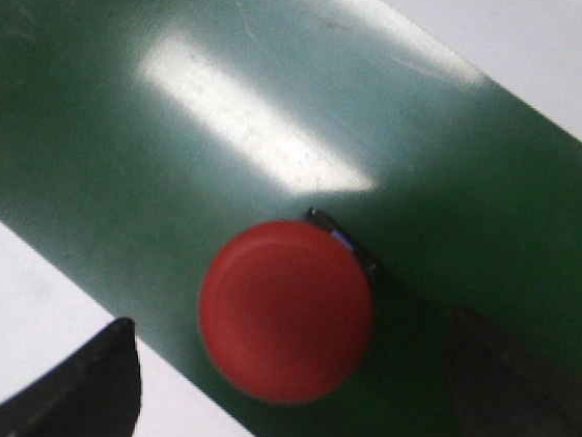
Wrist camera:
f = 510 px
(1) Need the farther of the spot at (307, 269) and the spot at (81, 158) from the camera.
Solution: the spot at (81, 158)
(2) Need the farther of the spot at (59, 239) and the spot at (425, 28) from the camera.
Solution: the spot at (425, 28)
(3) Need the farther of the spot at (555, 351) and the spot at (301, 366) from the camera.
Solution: the spot at (555, 351)
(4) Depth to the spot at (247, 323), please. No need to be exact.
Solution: 12 centimeters
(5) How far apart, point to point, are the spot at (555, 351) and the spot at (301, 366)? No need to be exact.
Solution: 10 centimeters
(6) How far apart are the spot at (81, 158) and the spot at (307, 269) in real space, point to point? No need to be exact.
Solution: 11 centimeters
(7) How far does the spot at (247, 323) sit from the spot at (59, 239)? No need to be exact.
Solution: 10 centimeters
